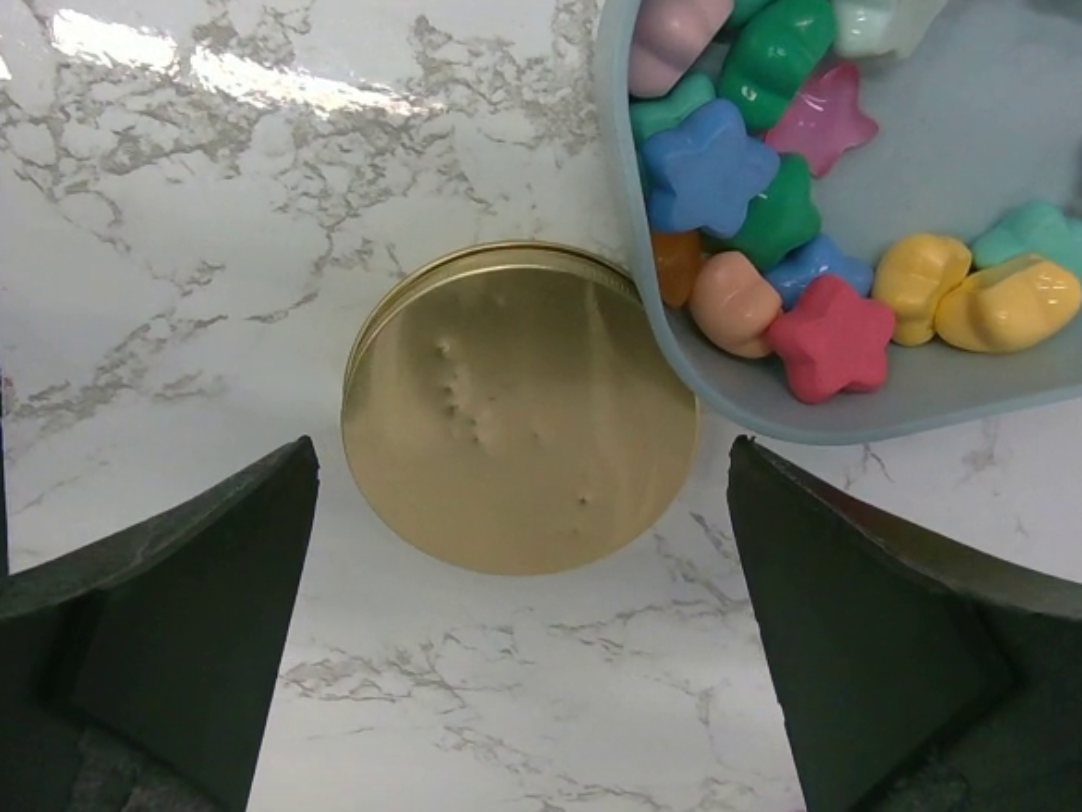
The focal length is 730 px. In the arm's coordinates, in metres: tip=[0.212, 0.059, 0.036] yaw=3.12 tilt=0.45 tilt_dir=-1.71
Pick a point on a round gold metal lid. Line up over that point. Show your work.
Round gold metal lid: pixel (518, 409)
Going straight down, the gripper lands at: (517, 438)
Gap right in the picture ~ 0.000 m
Gap up in the picture ~ 0.007 m
Picture right, in the arm's axes = (cos(yaw), sin(yaw)) = (cos(3.12), sin(3.12)) = (-1.000, 0.022)
Picture up, in the arm's axes = (-sin(yaw), cos(yaw)) = (-0.022, -1.000)
Move = gap right * picture right + gap up * picture up = 0.000 * (-1.000, 0.022) + 0.007 * (-0.022, -1.000) = (0.000, -0.007) m
Target = tip + move = (0.212, 0.059) + (0.000, -0.007) = (0.212, 0.052) m
Distance to move = sqrt(0.000**2 + (-0.007)**2) = 0.007 m
Lined up already (within 0.02 m)? 0.007 < 0.02, so yes
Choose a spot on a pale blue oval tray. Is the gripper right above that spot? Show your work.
Pale blue oval tray: pixel (1032, 128)
Going straight down, the gripper lands at: (517, 438)
Gap right in the picture ~ 0.107 m
Gap up in the picture ~ 0.063 m
Picture right, in the arm's axes = (cos(yaw), sin(yaw)) = (cos(3.12), sin(3.12)) = (-1.000, 0.022)
Picture up, in the arm's axes = (-sin(yaw), cos(yaw)) = (-0.022, -1.000)
Move = gap right * picture right + gap up * picture up = 0.107 * (-1.000, 0.022) + 0.063 * (-0.022, -1.000) = (-0.108, -0.061) m
Target = tip + move = (0.212, 0.059) + (-0.108, -0.061) = (0.104, -0.002) m
Distance to move = sqrt((-0.108)**2 + (-0.061)**2) = 0.124 m
Lined up (within 0.02 m)? 0.124 >= 0.02, so no
